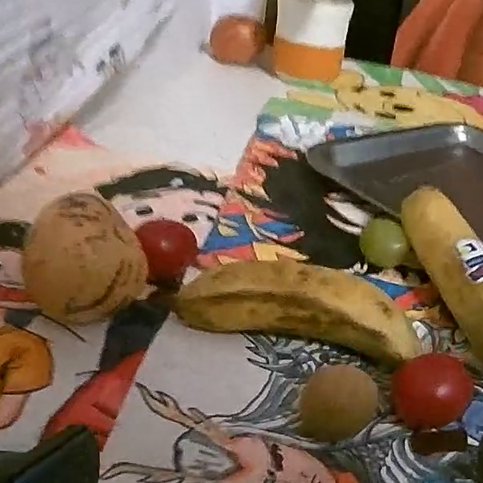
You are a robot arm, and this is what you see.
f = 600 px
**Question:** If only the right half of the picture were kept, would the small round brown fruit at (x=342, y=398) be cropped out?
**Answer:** no

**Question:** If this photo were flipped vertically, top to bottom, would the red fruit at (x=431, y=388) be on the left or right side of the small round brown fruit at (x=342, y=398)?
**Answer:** right

